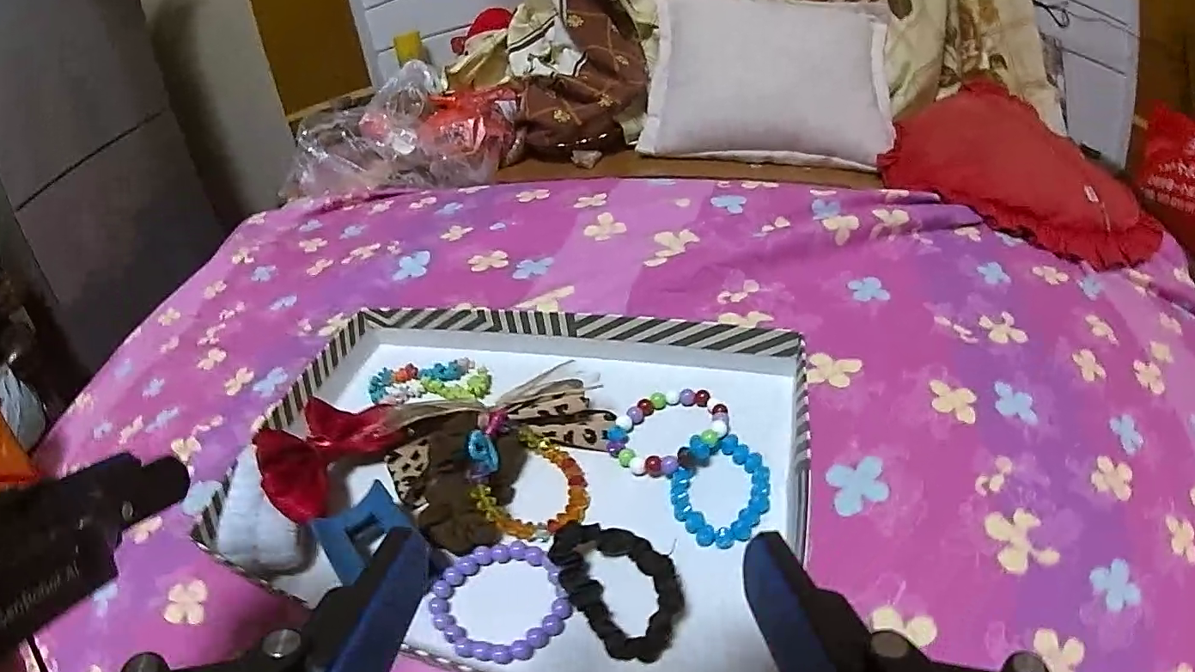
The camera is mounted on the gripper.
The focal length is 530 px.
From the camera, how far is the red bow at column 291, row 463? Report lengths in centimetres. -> about 27.7 centimetres
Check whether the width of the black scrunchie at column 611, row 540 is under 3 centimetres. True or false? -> false
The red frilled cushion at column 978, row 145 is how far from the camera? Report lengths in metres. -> about 0.469 metres
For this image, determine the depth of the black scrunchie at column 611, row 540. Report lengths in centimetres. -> about 24.1 centimetres
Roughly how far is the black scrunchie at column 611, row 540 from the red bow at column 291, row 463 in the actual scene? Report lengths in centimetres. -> about 19.1 centimetres
